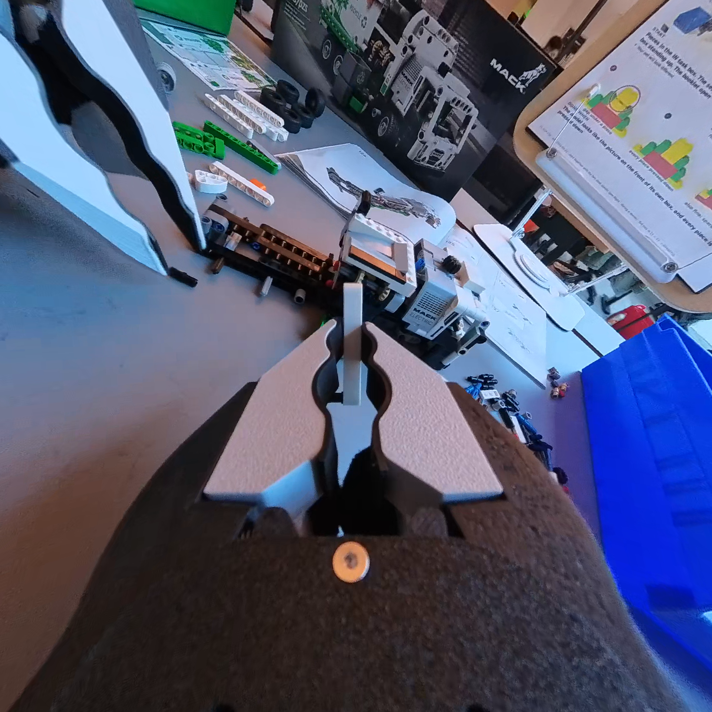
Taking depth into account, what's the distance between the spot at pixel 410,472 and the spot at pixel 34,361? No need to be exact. Best guess: 16 centimeters.
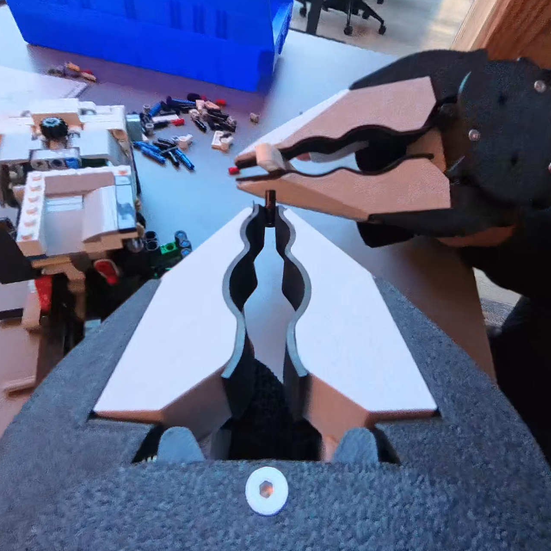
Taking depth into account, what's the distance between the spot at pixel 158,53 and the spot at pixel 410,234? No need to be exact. Best guess: 34 centimeters.
